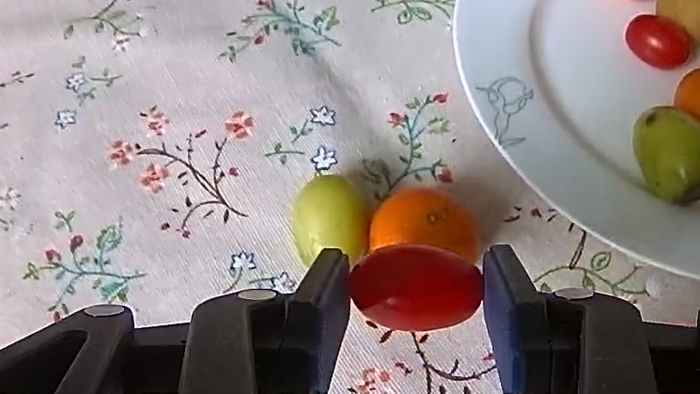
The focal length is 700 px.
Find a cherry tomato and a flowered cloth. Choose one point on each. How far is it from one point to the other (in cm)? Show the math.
Cherry tomato: at (652, 38), depth ≈ 26.3 cm
Flowered cloth: at (103, 114), depth ≈ 24.6 cm
Offset in the image plane ≈ 21.2 cm
Depth offset = 26.3 - 24.6 = 1.7 cm
Straight-line distance = √(offset in the image plane² + depth offset²) = √(21.2² + 1.7²) = 21.3 cm
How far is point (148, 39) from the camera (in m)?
0.268
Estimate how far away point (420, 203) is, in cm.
20.2
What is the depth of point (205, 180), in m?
0.230
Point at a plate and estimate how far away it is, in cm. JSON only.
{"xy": [552, 80], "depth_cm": 26.1}
